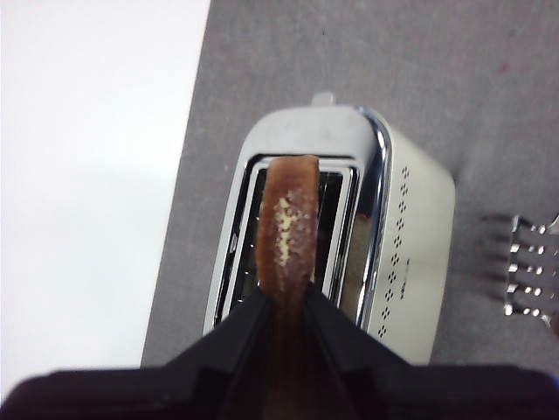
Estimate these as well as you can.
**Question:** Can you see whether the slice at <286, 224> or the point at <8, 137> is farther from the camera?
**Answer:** point at <8, 137>

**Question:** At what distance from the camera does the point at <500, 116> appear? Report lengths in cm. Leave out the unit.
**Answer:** 40.8

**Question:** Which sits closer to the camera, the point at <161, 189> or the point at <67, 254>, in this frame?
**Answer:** point at <67, 254>

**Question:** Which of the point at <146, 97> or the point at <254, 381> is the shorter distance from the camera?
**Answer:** point at <254, 381>

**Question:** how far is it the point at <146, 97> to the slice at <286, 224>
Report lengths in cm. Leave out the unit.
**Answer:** 64.7

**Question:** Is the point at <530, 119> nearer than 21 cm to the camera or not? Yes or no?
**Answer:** no

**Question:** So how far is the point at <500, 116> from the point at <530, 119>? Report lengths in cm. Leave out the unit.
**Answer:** 2.8

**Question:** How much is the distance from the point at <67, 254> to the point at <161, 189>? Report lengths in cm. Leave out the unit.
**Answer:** 18.6

